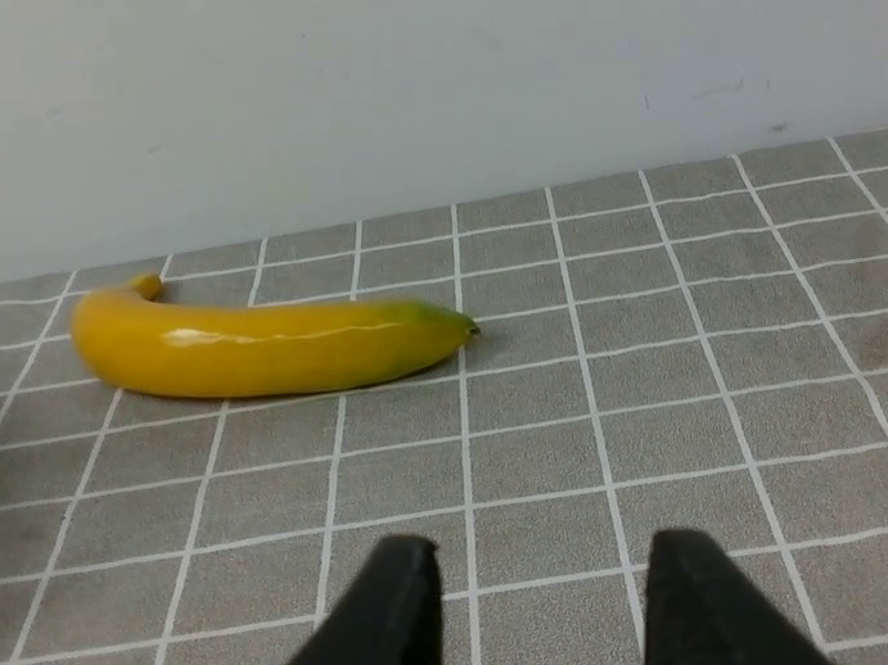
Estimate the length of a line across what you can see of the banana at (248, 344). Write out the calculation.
True size: about 15.5 cm
Edges: (71, 326), (434, 363)
Size in pixels = sqrt((434 - 71)^2 + (363 - 326)^2) = 365 px
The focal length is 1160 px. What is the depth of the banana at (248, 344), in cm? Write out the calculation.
Depth = focal length * true size / size in pixels = 1160 * 15.5 / 365 = 49.3 cm
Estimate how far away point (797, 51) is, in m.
0.56
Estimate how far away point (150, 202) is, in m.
0.58
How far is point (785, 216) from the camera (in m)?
0.52
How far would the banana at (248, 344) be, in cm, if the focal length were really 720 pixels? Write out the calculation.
Depth = focal length * true size / size in pixels = 720 * 15.5 / 365 = 30.6 cm
